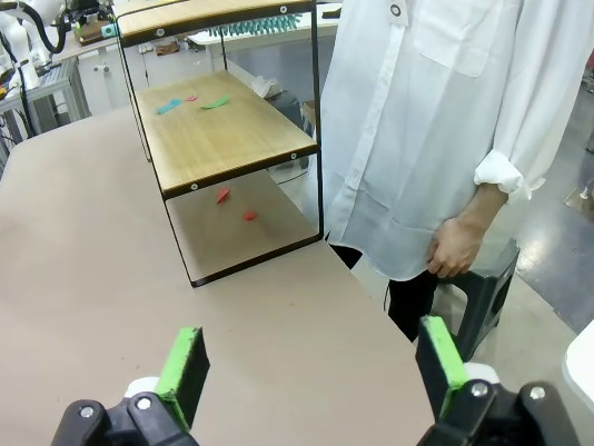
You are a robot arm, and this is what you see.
Tell me the distance from the viewpoint to the spot at (87, 294). A rough figure will do.
Answer:
about 0.53 meters
How far off is the spot at (551, 426) from whoever took this picture? A rough figure will do.
Answer:
about 0.07 meters
Camera-to-spot at (161, 50) range? A rough figure will do.
Answer:
about 4.92 meters
Which of the two, the spot at (456, 231) or the spot at (226, 158), is further from the camera?
Answer:
the spot at (456, 231)
how about the spot at (300, 273), is it farther than 0.8 meters from the camera
Answer:
nope
